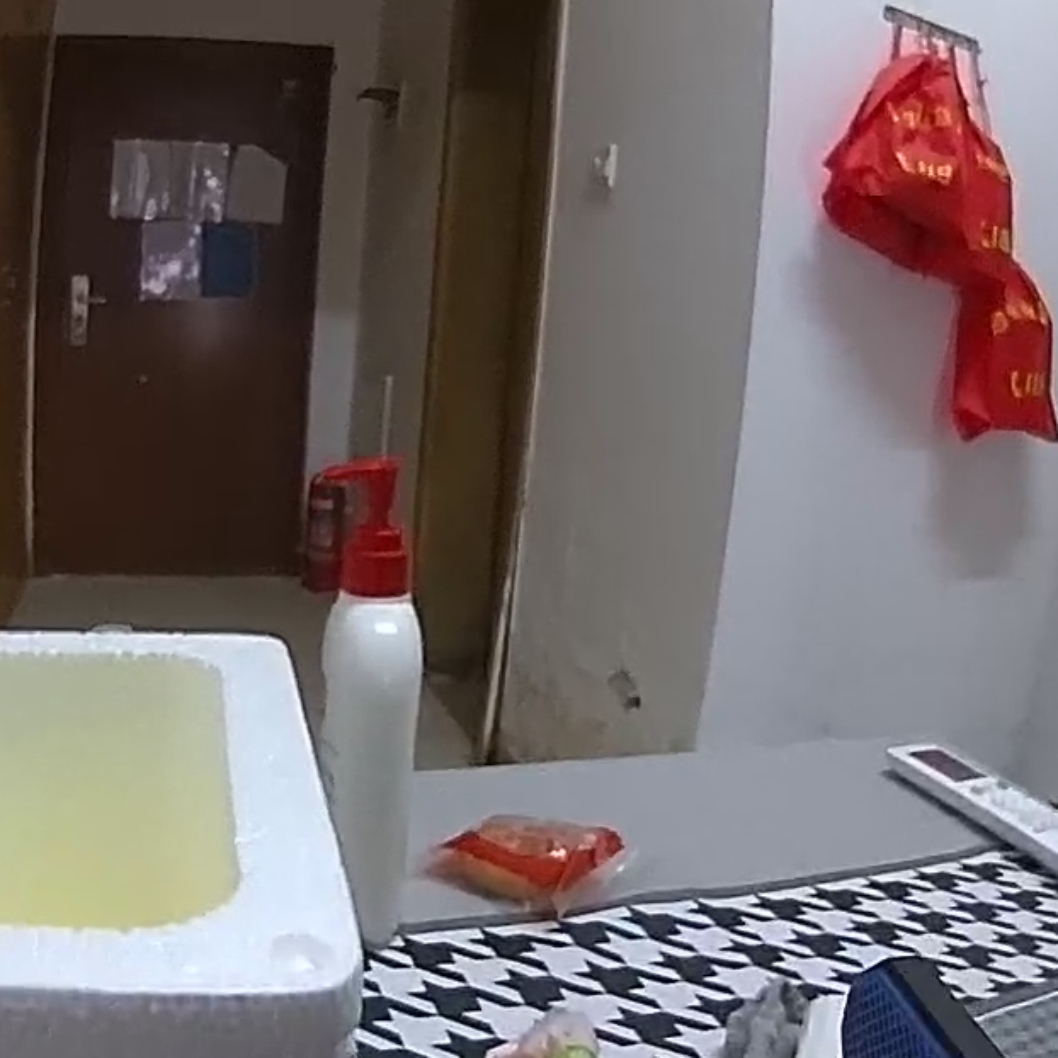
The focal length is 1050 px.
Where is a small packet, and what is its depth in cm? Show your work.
Location: (528, 861)
Endpoints: (435, 853), (617, 876)
Apparent span = √((617 − 435)² + (876 − 853)²) = 183 px
Physical span ≈ 8.7 cm
Distance from the camera = focal length × physical span ÷ apparent span = 1050 × 8.7 ÷ 183 = 49.9 cm
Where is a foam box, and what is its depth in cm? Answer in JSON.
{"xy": [92, 824], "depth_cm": 29.8}
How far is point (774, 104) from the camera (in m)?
1.269
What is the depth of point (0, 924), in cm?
30.3
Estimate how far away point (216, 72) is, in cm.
338.4
